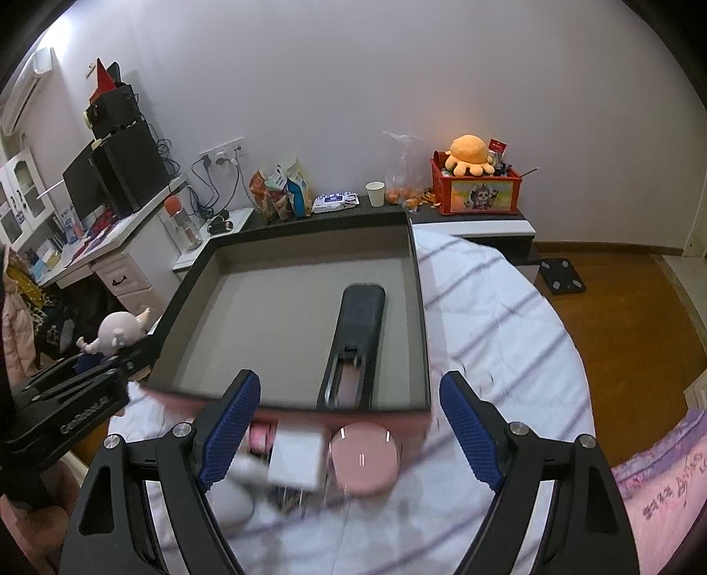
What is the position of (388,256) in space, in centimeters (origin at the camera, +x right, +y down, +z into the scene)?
(4.8, -5.6, 32.0)

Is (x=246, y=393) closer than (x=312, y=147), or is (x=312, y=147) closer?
(x=246, y=393)

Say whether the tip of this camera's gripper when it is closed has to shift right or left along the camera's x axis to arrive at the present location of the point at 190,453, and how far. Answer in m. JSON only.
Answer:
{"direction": "left", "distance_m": 0.049}

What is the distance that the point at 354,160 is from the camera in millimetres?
972

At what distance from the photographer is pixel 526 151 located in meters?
0.823

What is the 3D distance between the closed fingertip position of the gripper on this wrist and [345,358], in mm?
95

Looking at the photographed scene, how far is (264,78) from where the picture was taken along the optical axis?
2.358ft

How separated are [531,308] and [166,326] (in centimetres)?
38.9

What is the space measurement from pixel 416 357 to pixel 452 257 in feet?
0.464

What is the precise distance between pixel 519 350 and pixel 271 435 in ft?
0.717

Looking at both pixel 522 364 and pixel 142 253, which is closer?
pixel 522 364

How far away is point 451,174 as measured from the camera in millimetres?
831

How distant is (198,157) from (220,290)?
3.314 ft

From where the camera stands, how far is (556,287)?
40.15 inches

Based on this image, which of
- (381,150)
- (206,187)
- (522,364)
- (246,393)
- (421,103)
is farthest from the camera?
(206,187)

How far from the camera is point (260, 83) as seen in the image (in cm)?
73.3

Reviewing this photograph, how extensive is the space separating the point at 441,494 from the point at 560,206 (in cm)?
143.2

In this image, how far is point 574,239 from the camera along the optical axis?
110.2cm

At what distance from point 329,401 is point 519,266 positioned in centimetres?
93.5

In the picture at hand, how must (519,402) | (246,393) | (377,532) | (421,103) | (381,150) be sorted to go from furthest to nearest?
(381,150) > (421,103) > (519,402) > (377,532) > (246,393)

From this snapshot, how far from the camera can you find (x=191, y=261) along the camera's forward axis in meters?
0.952

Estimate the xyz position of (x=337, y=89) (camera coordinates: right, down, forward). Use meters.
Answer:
(-0.039, -0.769, 0.757)

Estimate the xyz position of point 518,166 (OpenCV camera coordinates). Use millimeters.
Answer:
(722, -582, 884)

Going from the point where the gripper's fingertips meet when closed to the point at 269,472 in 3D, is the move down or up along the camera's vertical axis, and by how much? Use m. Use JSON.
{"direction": "down", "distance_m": 0.079}

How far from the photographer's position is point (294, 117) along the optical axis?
2.772ft

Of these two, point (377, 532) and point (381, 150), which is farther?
point (381, 150)

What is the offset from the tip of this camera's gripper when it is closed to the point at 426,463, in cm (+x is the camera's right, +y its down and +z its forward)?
(5.6, 7.9, 3.7)
